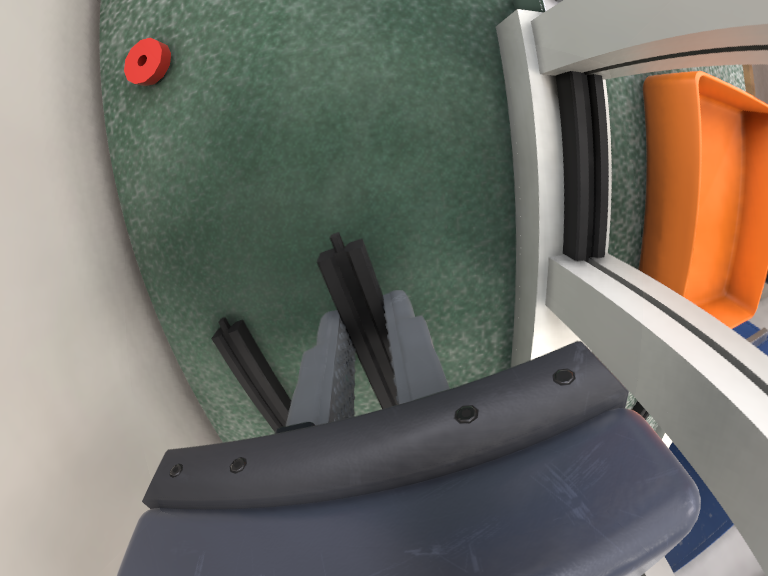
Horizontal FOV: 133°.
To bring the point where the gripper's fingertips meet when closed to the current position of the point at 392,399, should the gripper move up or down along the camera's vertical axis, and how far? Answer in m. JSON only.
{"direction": "down", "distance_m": 0.043}

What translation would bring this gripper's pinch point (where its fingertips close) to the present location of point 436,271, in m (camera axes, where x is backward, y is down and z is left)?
(-0.030, -0.024, -0.037)

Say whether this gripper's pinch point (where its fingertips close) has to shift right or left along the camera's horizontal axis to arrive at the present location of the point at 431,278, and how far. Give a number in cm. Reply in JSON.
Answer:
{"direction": "right", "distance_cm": 3.4}

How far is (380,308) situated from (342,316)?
1.7 centimetres

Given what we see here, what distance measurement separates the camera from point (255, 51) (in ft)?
0.428

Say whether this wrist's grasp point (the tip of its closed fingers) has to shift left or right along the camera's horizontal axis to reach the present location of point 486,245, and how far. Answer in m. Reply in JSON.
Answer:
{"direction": "right", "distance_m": 0.066}

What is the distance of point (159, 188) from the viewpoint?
0.505 feet

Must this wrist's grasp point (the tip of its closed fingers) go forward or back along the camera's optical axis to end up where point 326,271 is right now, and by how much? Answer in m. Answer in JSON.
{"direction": "back", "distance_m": 0.022}

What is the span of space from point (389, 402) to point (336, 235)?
0.089 meters

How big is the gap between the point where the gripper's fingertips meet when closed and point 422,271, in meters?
0.048

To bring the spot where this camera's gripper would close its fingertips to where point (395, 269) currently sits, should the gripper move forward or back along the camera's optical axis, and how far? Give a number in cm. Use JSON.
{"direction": "forward", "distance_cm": 2.8}

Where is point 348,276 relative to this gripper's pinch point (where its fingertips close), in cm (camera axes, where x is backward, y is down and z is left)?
(1.6, -2.0, 0.8)

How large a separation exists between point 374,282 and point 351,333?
1.04 inches

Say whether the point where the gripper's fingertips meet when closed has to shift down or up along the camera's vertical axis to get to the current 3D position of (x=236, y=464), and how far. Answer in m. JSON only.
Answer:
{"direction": "down", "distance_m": 0.024}

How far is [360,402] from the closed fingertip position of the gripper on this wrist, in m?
0.093

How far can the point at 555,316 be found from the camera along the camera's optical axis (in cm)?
17.1

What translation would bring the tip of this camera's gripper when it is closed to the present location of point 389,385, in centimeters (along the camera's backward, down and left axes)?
(-0.9, 3.5, -1.0)

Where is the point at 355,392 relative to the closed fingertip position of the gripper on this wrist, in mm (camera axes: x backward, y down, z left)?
(-61, 56, 12)

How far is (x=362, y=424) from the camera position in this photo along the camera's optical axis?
0.210 ft

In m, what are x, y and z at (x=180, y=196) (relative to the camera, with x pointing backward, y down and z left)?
(-0.157, -0.052, 0.115)
